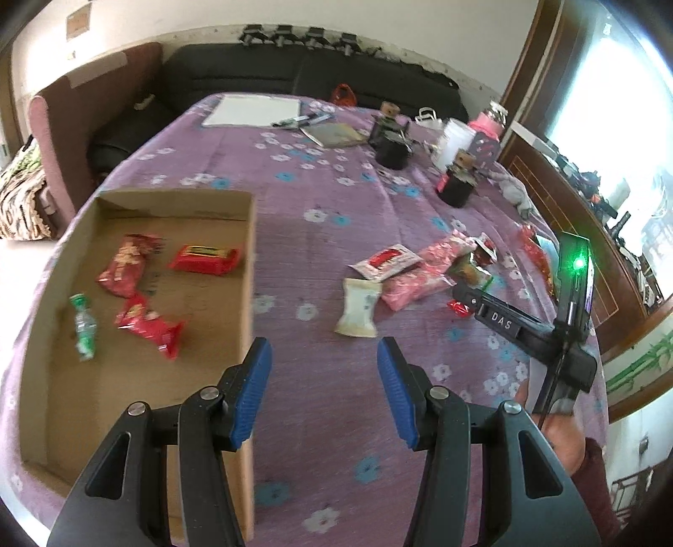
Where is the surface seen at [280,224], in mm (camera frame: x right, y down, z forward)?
(-48, -58, 281)

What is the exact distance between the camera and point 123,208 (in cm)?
22.7

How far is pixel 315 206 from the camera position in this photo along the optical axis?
1.010ft

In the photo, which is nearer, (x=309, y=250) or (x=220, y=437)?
(x=220, y=437)

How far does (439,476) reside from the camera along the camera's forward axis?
0.042 meters

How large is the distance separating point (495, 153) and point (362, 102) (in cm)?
107.1

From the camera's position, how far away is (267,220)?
0.281m

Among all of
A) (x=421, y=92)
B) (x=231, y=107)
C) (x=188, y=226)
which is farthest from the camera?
(x=421, y=92)

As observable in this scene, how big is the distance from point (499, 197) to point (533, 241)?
13.7 centimetres

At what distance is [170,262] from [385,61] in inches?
62.14

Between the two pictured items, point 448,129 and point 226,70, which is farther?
point 226,70

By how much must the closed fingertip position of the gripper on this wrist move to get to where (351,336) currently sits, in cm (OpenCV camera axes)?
(2.5, 1.8, 9.1)

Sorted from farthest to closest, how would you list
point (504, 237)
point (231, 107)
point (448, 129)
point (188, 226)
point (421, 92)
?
point (421, 92)
point (231, 107)
point (448, 129)
point (504, 237)
point (188, 226)

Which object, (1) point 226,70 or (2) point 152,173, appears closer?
(2) point 152,173

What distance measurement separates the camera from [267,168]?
0.340 m

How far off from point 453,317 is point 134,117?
5.026ft

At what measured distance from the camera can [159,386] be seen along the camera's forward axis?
15.6 centimetres

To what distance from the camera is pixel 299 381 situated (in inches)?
7.45

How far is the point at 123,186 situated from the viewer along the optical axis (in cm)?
26.2

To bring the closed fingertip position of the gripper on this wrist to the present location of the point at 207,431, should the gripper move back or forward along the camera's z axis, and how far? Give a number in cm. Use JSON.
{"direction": "back", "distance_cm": 7.2}

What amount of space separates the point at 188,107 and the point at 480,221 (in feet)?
5.004

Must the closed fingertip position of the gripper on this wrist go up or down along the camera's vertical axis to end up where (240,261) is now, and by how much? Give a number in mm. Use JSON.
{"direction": "up", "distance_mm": 48}

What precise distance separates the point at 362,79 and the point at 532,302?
4.499ft

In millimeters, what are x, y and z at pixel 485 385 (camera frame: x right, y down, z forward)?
(166, 112, 213)

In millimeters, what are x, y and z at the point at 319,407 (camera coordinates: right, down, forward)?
(-3, 100, 180)

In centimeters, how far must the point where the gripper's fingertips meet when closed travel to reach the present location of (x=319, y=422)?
8.6

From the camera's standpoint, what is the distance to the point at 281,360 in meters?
0.197
